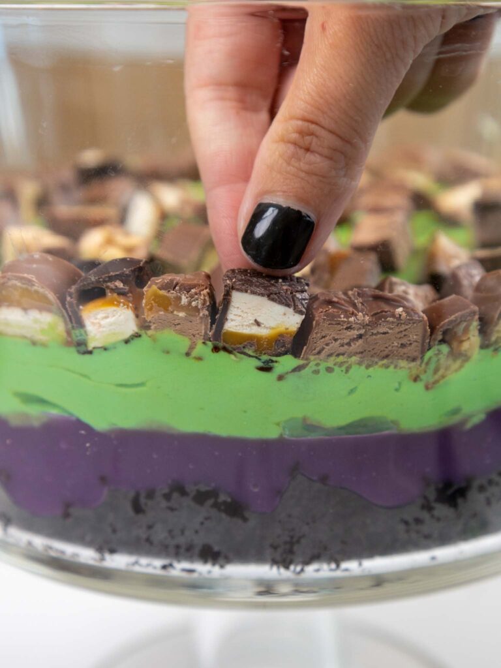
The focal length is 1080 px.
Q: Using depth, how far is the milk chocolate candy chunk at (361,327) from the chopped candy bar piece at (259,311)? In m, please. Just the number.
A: 0.018
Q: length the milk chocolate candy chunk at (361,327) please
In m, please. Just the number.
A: 0.022
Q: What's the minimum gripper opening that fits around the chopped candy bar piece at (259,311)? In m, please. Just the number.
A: 0.017
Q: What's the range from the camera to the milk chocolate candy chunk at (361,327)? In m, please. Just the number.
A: 0.188
